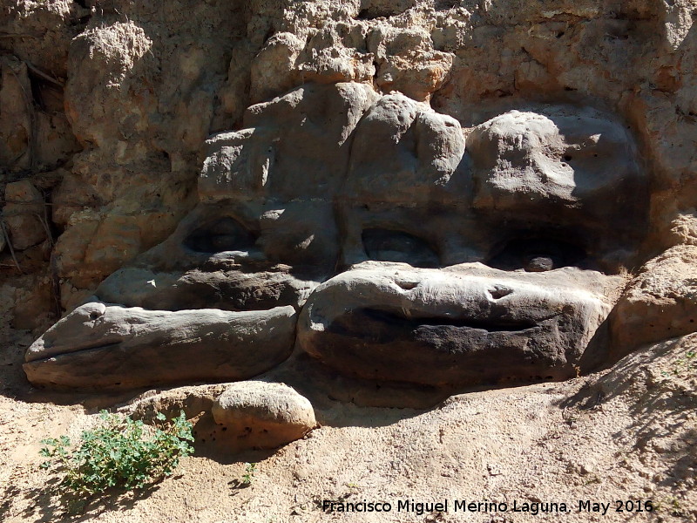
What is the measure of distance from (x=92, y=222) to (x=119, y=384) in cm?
145

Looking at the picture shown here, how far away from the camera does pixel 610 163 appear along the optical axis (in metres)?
4.41

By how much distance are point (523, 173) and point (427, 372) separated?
1.48 m

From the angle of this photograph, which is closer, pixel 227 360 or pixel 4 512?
pixel 4 512

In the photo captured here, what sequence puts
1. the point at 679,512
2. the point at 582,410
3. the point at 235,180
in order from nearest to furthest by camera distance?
the point at 679,512 < the point at 582,410 < the point at 235,180

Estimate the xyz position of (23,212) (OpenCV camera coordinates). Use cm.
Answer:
(-266, -40, 545)

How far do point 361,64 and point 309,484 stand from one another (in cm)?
312

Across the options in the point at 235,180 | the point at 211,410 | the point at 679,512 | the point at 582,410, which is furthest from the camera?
the point at 235,180

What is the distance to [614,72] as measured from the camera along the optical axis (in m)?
4.80

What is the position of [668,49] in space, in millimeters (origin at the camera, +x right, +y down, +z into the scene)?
(2198, -1456, 4586)

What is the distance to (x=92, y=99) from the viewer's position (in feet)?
17.7

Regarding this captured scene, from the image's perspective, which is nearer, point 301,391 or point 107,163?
point 301,391

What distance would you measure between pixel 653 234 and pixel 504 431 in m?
1.75

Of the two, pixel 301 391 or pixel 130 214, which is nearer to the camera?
pixel 301 391

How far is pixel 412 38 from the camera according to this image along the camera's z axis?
5.18 m

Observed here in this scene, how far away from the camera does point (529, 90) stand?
16.7 ft

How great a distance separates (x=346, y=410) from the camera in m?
4.00

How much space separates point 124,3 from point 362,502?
4514 millimetres

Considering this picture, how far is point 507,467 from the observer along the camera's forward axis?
10.6 feet

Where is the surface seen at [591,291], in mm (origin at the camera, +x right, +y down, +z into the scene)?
(1482, 184, 4082)

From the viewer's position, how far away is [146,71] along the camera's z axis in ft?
17.9

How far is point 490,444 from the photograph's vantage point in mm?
3393

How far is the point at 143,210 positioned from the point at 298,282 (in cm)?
148
